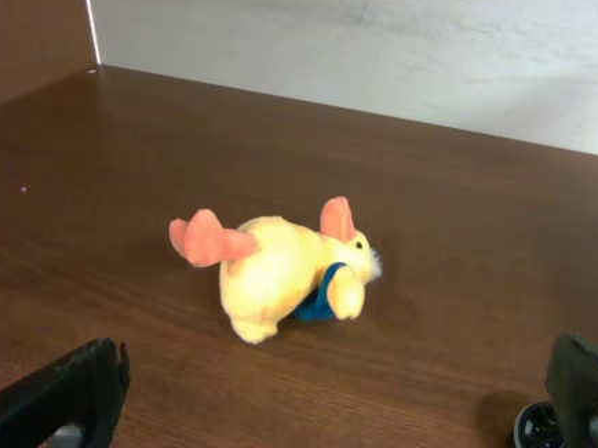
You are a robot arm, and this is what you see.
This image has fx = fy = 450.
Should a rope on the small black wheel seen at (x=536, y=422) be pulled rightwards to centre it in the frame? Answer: No
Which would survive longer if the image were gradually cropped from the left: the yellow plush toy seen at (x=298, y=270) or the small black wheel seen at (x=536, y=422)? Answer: The small black wheel
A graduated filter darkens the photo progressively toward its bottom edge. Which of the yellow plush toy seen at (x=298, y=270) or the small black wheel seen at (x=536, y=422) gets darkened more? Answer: The small black wheel
